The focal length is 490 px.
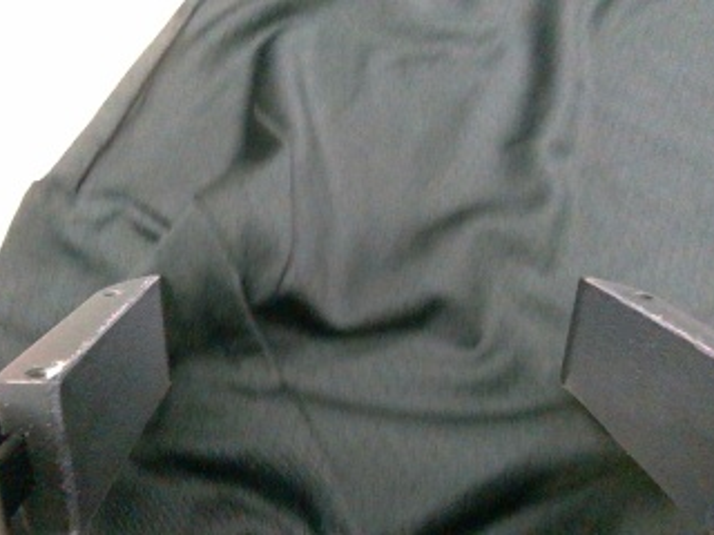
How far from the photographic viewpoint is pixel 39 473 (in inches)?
2.46

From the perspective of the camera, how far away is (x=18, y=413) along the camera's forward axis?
0.061 m

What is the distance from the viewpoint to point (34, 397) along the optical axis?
0.198ft

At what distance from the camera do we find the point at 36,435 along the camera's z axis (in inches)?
2.42
